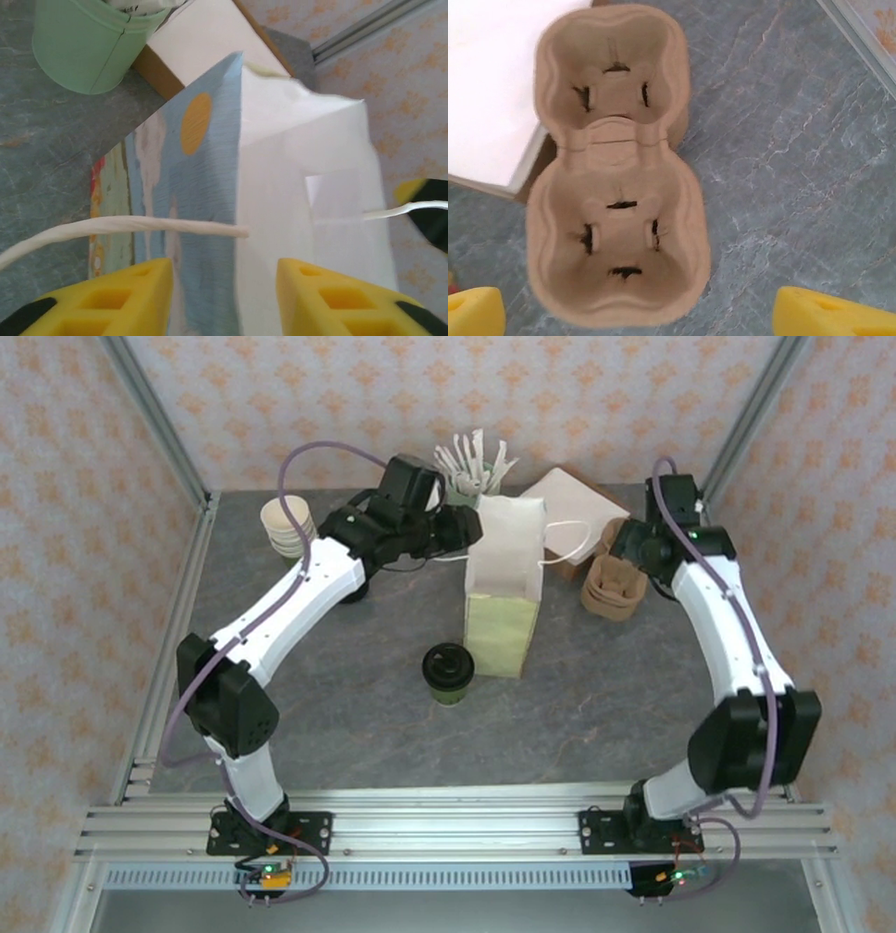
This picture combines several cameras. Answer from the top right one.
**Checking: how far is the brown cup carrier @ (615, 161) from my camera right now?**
Estimated at 8.9 inches.

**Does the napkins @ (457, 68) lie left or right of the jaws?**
Left.

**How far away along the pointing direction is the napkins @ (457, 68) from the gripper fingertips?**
Around 9.9 inches to go.

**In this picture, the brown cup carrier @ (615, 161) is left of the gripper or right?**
Easy: left.

